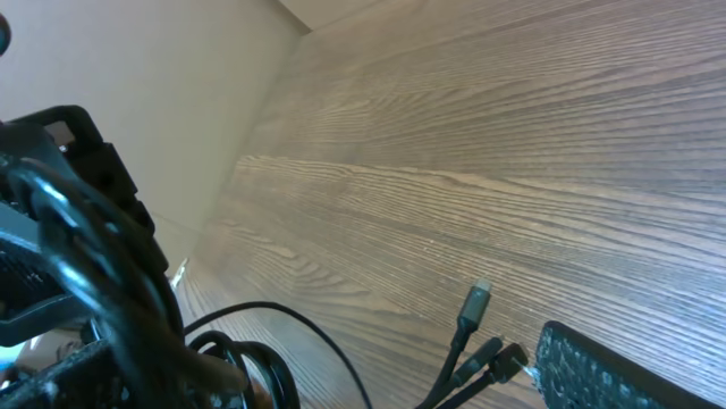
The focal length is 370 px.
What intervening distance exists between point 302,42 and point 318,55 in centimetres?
15.6

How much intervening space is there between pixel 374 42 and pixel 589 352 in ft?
2.331

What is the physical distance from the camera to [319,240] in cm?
55.8

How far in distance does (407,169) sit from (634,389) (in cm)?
42.8

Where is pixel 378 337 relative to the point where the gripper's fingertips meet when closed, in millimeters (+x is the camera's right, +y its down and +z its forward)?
(20, 114, 310)

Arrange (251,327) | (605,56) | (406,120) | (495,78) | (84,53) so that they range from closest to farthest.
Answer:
(605,56)
(495,78)
(406,120)
(251,327)
(84,53)

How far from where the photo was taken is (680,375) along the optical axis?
0.748ft

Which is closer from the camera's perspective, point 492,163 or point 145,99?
point 492,163

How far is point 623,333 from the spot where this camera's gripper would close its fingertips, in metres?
0.251

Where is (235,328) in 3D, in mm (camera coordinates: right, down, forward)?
(-212, 215, 625)

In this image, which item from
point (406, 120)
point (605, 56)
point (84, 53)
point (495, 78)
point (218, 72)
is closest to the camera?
point (605, 56)

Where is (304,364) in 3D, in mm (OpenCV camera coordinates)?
(-71, 207, 471)

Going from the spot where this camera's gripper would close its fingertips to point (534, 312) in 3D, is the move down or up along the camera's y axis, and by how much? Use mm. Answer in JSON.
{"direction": "down", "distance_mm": 56}

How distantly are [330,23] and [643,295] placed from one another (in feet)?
2.875

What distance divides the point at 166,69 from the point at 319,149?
47.3cm

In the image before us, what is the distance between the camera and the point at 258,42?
3.199ft

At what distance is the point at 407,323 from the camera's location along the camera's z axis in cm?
38.5

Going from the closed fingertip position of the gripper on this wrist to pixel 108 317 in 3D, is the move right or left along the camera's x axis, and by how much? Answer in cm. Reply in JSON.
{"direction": "left", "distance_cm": 5.3}

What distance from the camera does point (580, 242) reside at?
0.983 ft

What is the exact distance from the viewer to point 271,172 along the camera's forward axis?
0.785 meters

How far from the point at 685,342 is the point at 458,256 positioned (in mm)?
182

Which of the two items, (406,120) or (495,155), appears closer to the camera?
(495,155)

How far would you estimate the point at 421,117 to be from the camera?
20.07 inches

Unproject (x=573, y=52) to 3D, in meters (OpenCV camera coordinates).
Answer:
(0.222, -0.155, 0.379)

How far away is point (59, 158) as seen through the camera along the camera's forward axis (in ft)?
0.401

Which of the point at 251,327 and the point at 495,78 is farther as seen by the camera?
the point at 251,327

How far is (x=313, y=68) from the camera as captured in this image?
866mm
